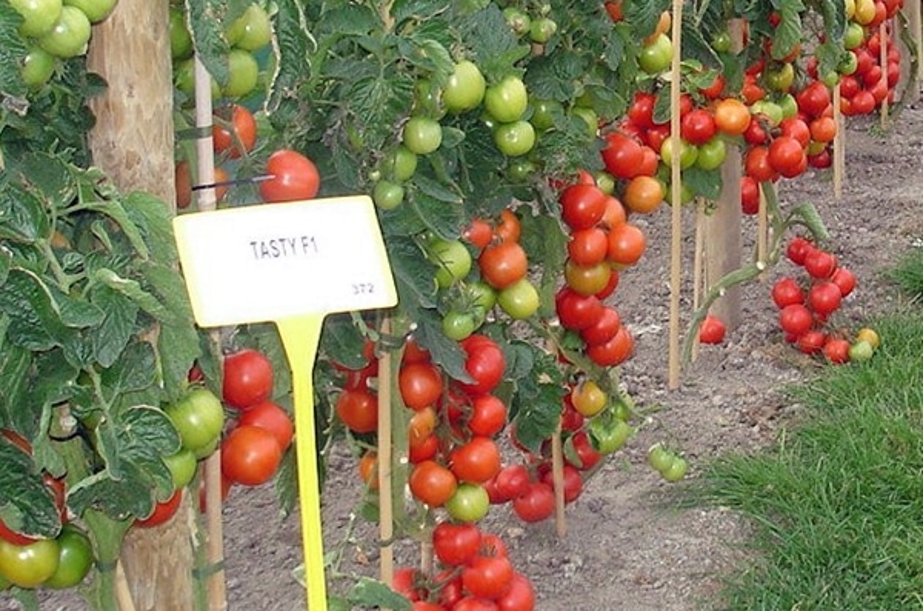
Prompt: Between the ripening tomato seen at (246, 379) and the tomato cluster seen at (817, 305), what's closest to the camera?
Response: Pretty sure it's the ripening tomato.

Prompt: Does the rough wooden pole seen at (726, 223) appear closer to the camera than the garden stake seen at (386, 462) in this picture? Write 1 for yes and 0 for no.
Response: 0

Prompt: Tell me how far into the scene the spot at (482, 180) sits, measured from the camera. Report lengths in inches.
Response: Looks like 105.3 inches.

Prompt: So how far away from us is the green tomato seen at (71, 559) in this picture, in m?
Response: Estimated at 2.084 metres.

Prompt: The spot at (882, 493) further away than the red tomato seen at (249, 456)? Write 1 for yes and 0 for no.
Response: 1

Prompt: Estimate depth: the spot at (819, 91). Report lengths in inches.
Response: I'd estimate 147.4 inches.

